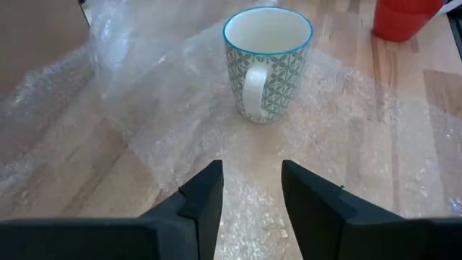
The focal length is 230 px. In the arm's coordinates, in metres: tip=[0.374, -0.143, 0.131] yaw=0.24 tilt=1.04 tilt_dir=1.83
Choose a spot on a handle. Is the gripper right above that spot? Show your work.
Handle: at (257, 72)
Where the gripper would land: (249, 244)
Error right in the picture ≈ 0.011 m
Error up in the picture ≈ 0.128 m
Picture right, in the arm's axes = (cos(yaw), sin(yaw)) = (cos(0.24), sin(0.24)) = (0.971, 0.238)
Picture up, in the arm's axes = (-sin(yaw), cos(yaw)) = (-0.238, 0.971)
Move = error right × picture right + error up × picture up = 0.011 × (0.971, 0.238) + 0.128 × (-0.238, 0.971) = (-0.020, 0.127) m
New position = tip + move = (0.374, -0.143) + (-0.020, 0.127) = (0.354, -0.016) m
Length of the move = √((-0.020)² + 0.127²) = 0.129 m
Lined up (within 0.02 m)? 0.129 ≥ 0.02, so no
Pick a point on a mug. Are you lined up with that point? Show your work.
Mug: at (268, 32)
Where the gripper would land: (249, 244)
Error right in the picture ≈ 0.028 m
Error up in the picture ≈ 0.193 m
Picture right, in the arm's axes = (cos(yaw), sin(yaw)) = (cos(0.24), sin(0.24)) = (0.971, 0.238)
Picture up, in the arm's axes = (-sin(yaw), cos(yaw)) = (-0.238, 0.971)
Move = error right × picture right + error up × picture up = 0.028 × (0.971, 0.238) + 0.193 × (-0.238, 0.971) = (-0.019, 0.194) m
New position = tip + move = (0.374, -0.143) + (-0.019, 0.194) = (0.355, 0.051) m
Length of the move = √((-0.019)² + 0.194²) = 0.195 m
Lined up (within 0.02 m)? 0.195 ≥ 0.02, so no
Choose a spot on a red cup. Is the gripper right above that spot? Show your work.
Red cup: at (403, 15)
Where the gripper would land: (249, 244)
Error right in the picture ≈ 0.231 m
Error up in the picture ≈ 0.286 m
Picture right, in the arm's axes = (cos(yaw), sin(yaw)) = (cos(0.24), sin(0.24)) = (0.971, 0.238)
Picture up, in the arm's axes = (-sin(yaw), cos(yaw)) = (-0.238, 0.971)
Move = error right × picture right + error up × picture up = 0.231 × (0.971, 0.238) + 0.286 × (-0.238, 0.971) = (0.156, 0.333) m
New position = tip + move = (0.374, -0.143) + (0.156, 0.333) = (0.530, 0.190) m
Length of the move = √(0.156² + 0.333²) = 0.368 m
Lined up (within 0.02 m)? 0.368 ≥ 0.02, so no
